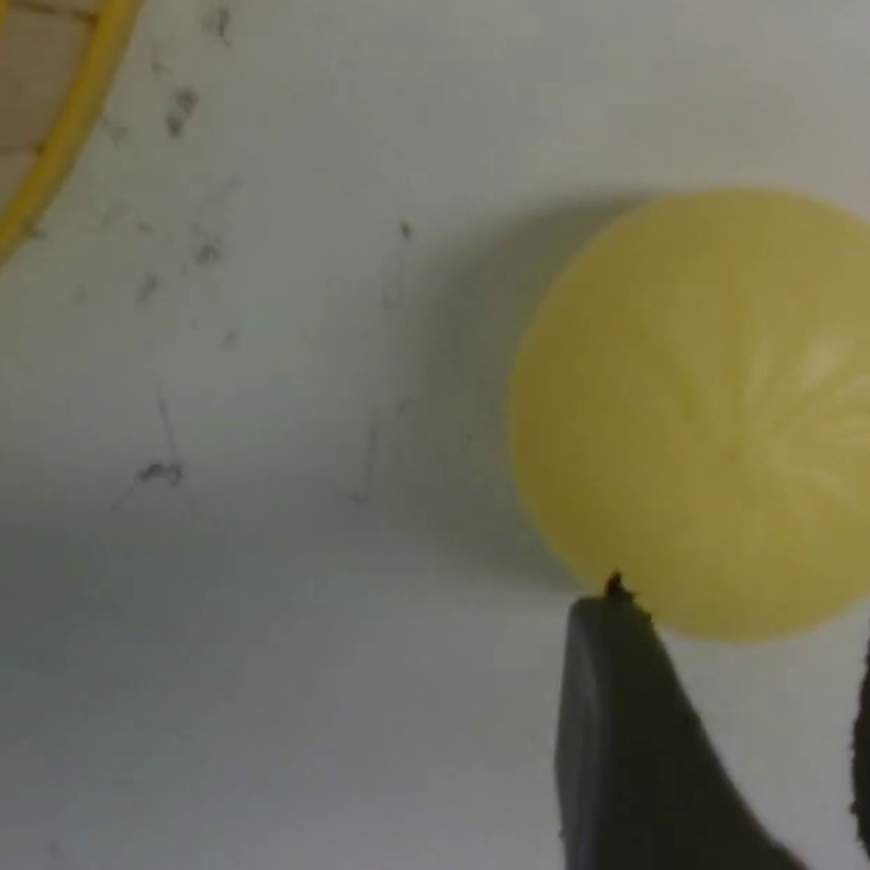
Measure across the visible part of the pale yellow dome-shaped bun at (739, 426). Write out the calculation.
True span ~ 5.5 cm
Endpoints: (739, 192), (739, 639)
Span in the image = 639 - 192 = 447 px
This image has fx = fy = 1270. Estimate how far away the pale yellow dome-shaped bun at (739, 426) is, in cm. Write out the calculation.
Distance from the camera = focal length * true span / span in the image = 1270 * 5.5 / 447 = 15.6 cm
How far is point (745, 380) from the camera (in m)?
0.15
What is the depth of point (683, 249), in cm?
15.4
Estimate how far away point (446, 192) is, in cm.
18.5
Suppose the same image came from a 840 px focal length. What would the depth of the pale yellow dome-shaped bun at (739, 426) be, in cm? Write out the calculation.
Distance from the camera = focal length * true span / span in the image = 840 * 5.5 / 447 = 10.3 cm
